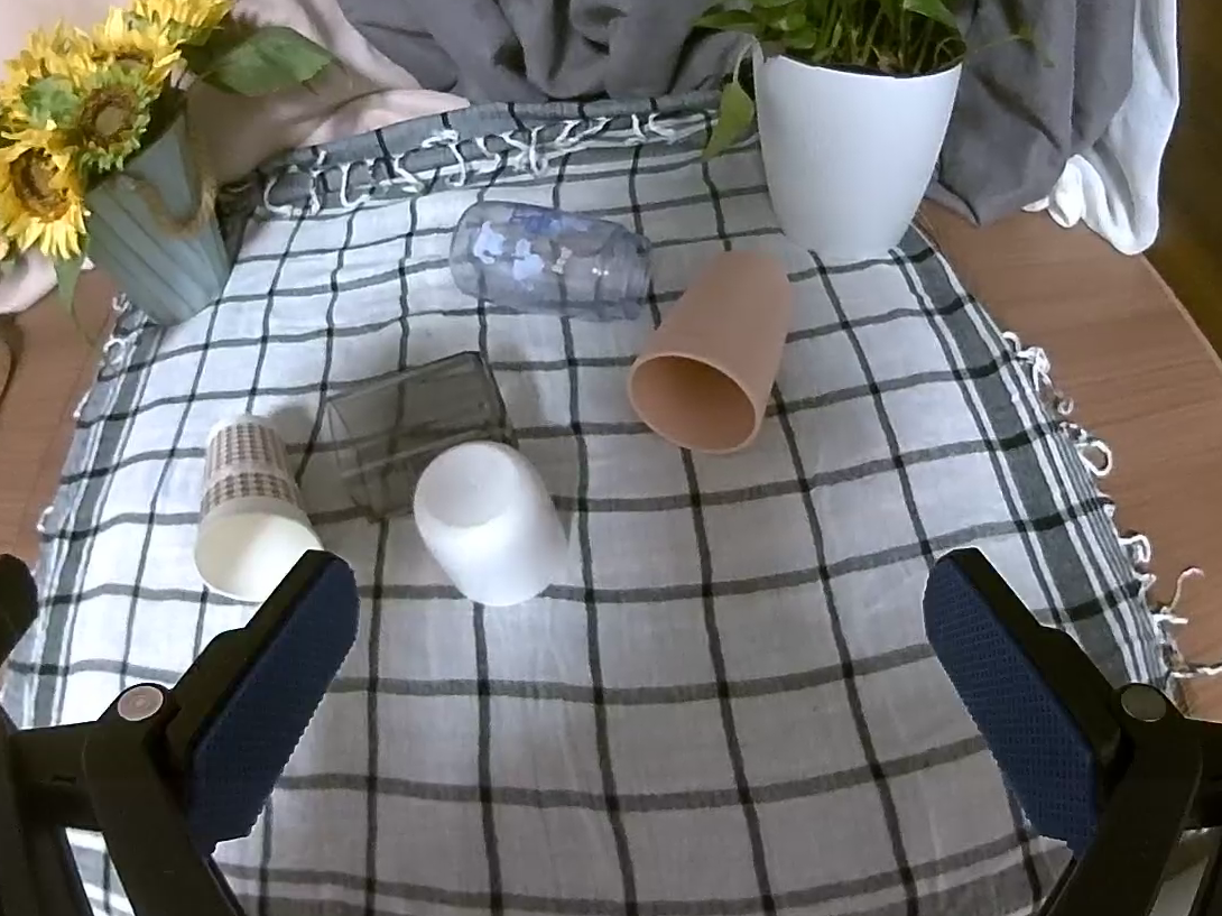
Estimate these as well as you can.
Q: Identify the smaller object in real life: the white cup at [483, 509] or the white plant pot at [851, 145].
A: the white cup
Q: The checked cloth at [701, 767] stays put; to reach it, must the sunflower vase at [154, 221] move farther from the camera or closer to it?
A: closer
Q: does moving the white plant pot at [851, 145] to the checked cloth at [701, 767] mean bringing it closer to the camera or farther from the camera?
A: closer
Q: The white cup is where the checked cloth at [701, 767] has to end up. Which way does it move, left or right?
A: left
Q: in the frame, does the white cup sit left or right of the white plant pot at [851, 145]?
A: left
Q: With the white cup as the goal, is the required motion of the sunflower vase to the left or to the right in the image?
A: right
